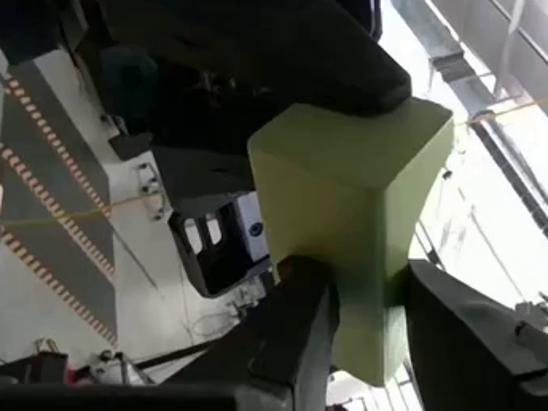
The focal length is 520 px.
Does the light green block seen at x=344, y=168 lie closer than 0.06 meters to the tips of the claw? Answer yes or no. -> Yes
